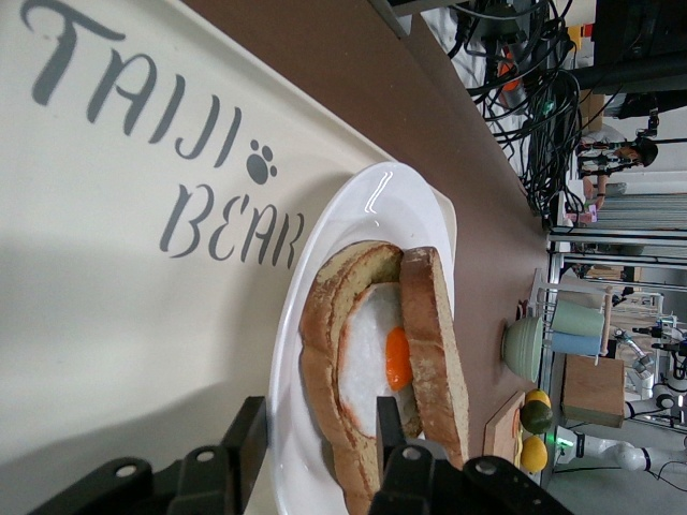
[request] Give the depth of the top slice seen at (435, 343) relative to the camera.
a: 4 in
b: 8 in
c: 2 in
d: 1 in
[reply] b: 8 in
[request] Which sits in front relative to the camera, pixel (59, 94) or the egg-bearing slice seen at (335, 355)?
a: pixel (59, 94)
b: the egg-bearing slice seen at (335, 355)
[reply] a: pixel (59, 94)
[request] quick check: pixel (535, 288) or pixel (313, 348) closer to cam?
a: pixel (535, 288)
b: pixel (313, 348)
[reply] b: pixel (313, 348)
[request] Is distance camera to pixel (505, 381) smaller than 10 in?
a: No
b: Yes
[reply] a: No
[request] I need to know: is pixel (497, 374) nearer the camera than pixel (355, 415) is?
a: Yes
b: No
[reply] b: No
[request] Tell me the distance from the camera to pixel (662, 39).
a: 59 in
b: 29 in
[reply] b: 29 in
[request] Give an estimate of the distance between the top slice seen at (435, 343) and the egg-bearing slice seen at (335, 355).
a: 2 in
b: 3 in
c: 1 in
[reply] a: 2 in
